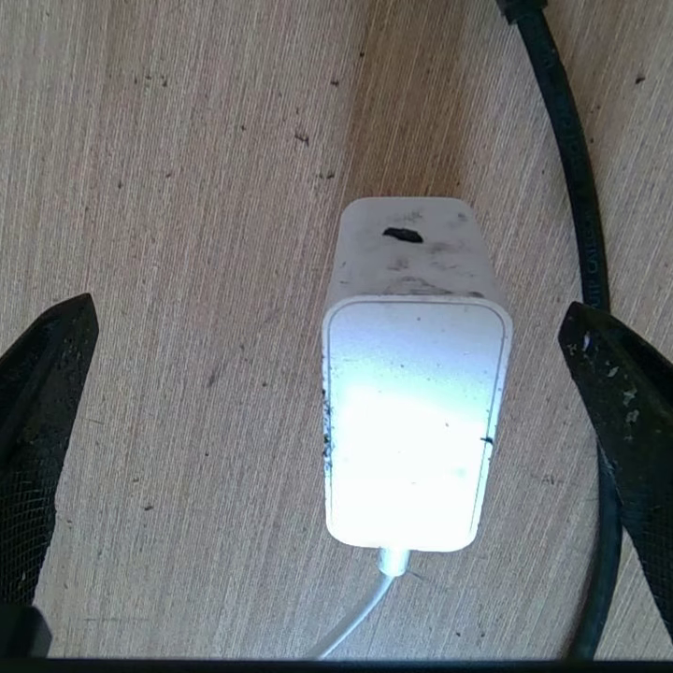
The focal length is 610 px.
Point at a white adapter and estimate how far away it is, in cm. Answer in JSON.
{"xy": [417, 321], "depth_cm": 9.0}
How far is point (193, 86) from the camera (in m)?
0.141
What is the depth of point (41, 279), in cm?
15.9
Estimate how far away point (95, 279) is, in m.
0.156
